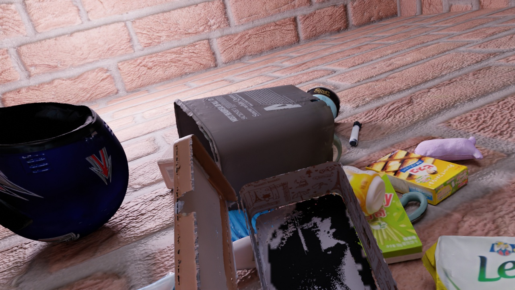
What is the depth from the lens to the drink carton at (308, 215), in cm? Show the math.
Edges: (286, 223), (345, 209)
Real span parallel to the image plane ≈ 9.0 cm
Apparent span = √((345 − 286)² + (223 − 209)²) = 61 px
Focal length ≈ 370 px
Depth = focal length × real span ÷ apparent span = 370 × 9.0 ÷ 61 = 54.6 cm
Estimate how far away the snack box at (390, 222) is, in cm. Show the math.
Edges: (367, 170), (408, 260)
Real span parallel to the image plane ≈ 14.2 cm
Apparent span = √((408 − 367)² + (260 − 170)²) = 99 px
Depth = focal length × real span ÷ apparent span = 370 × 14.2 ÷ 99 = 53.1 cm
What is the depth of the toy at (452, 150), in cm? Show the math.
Edges: (414, 152), (477, 149)
Real span parallel to the image plane ≈ 11.8 cm
Apparent span = √((477 − 414)² + (152 − 149)²) = 63 px
Depth = focal length × real span ÷ apparent span = 370 × 11.8 ÷ 63 = 69.3 cm
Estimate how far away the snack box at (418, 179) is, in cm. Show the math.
Edges: (369, 164), (460, 188)
Real span parallel to the image plane ≈ 16.1 cm
Apparent span = √((460 − 369)² + (188 − 164)²) = 94 px
Depth = focal length × real span ÷ apparent span = 370 × 16.1 ÷ 94 = 63.4 cm
